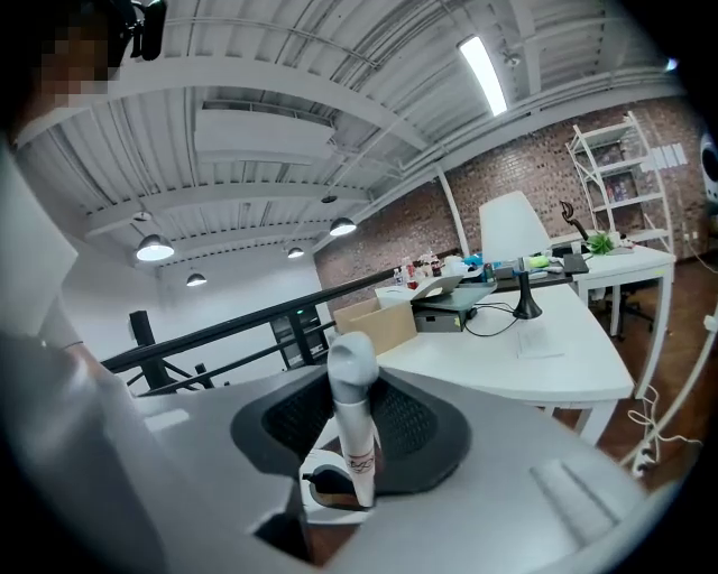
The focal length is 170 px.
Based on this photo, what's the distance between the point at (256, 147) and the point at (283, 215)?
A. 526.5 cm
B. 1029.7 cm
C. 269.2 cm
C. 269.2 cm
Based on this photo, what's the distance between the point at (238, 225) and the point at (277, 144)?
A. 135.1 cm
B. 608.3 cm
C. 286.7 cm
C. 286.7 cm
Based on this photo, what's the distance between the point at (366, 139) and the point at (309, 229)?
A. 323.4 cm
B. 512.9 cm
A. 323.4 cm
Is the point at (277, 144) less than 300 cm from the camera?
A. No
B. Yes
B. Yes
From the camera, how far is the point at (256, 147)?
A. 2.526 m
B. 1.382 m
B. 1.382 m
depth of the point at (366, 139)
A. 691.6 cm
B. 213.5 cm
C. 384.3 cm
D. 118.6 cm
B. 213.5 cm
